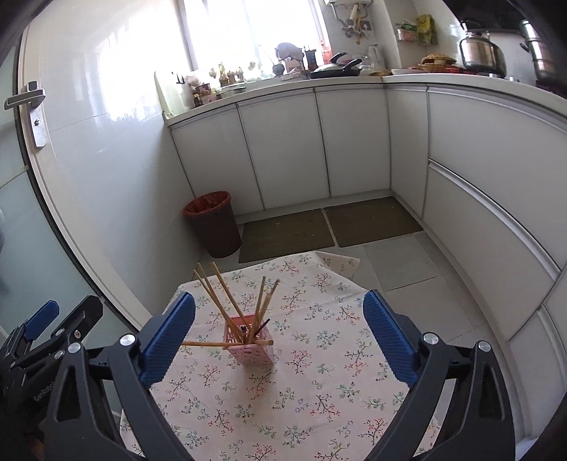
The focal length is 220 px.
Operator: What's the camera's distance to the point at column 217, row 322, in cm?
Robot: approx. 51.3 centimeters
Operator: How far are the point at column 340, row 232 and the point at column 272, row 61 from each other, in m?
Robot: approx. 1.357 meters
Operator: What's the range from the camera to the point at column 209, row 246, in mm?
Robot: approx. 1132 millimeters
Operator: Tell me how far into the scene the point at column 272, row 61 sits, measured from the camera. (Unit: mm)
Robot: approx. 1270 millimeters
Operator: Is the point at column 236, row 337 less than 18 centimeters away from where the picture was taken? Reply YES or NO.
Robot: NO
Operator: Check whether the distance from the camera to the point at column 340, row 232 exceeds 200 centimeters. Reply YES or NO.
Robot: NO
